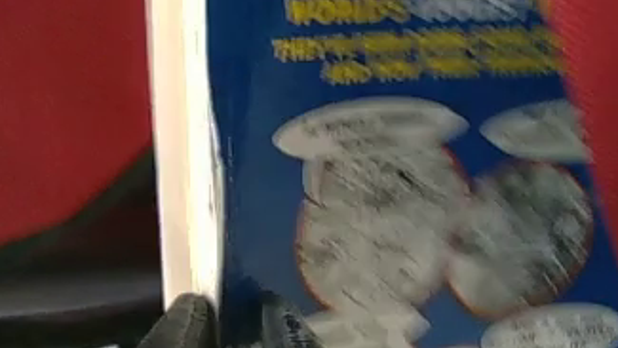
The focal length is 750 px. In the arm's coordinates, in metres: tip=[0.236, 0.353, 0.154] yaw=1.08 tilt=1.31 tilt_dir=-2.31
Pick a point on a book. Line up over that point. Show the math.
Book: pixel (373, 158)
Spot straight below the gripper: (240, 308)
Error right in the image ≈ -0.019 m, after correcting for the viewing angle (in raw pixels, the point is right of the landing spot)
Error up in the image ≈ 0.017 m
Image right, in the arm's axes = (cos(yaw), sin(yaw)) = (cos(1.08), sin(1.08)) = (0.471, 0.882)
Image up, in the arm's axes = (-sin(yaw), cos(yaw)) = (-0.882, 0.471)
Move = error right × image right + error up × image up = -0.019 × (0.471, 0.882) + 0.017 × (-0.882, 0.471) = (-0.024, -0.009) m
Target = tip + move = (0.236, 0.353) + (-0.024, -0.009) = (0.212, 0.344) m
Length of the move = √((-0.024)² + (-0.009)²) = 0.026 m
Lined up before moving (within 0.02 m)? 0.026 ≥ 0.02, so no
